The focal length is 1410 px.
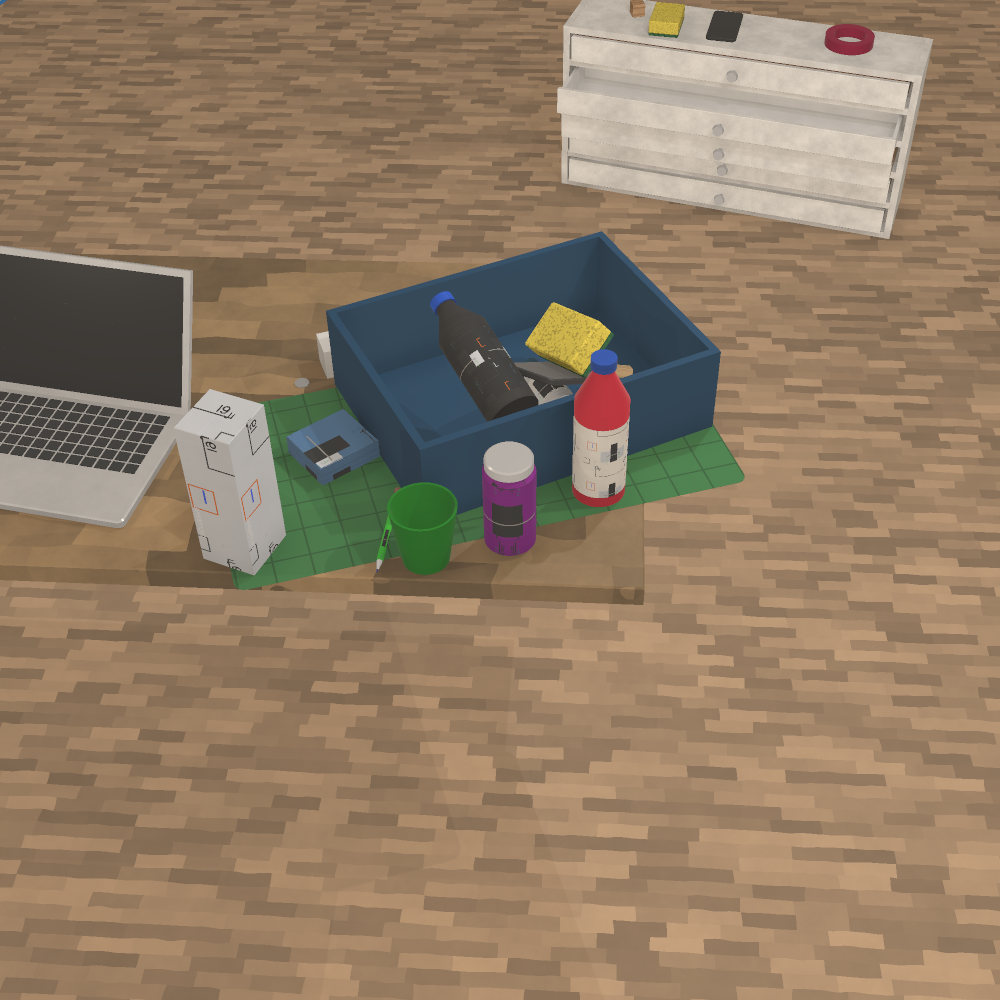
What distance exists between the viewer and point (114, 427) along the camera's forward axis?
1.796m

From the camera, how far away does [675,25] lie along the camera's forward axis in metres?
3.343

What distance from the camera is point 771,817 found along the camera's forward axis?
2288mm

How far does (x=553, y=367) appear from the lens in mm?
1777

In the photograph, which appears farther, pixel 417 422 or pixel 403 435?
pixel 417 422

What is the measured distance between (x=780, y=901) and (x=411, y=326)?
1063 millimetres

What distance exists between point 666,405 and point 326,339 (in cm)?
46.8

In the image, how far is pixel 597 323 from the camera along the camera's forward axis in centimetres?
174.0

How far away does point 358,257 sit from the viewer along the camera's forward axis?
11.423ft

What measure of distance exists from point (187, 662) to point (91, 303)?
36.56 inches

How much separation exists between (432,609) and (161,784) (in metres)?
0.586

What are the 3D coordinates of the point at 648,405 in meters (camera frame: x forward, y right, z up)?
(1.718, 0.181, 0.115)

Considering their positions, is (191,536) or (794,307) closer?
(191,536)

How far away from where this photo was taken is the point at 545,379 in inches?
66.53

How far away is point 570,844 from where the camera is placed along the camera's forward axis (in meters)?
2.257

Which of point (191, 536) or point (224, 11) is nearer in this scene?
point (191, 536)

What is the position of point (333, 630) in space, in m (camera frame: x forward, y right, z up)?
(2.596, -0.307, -0.241)
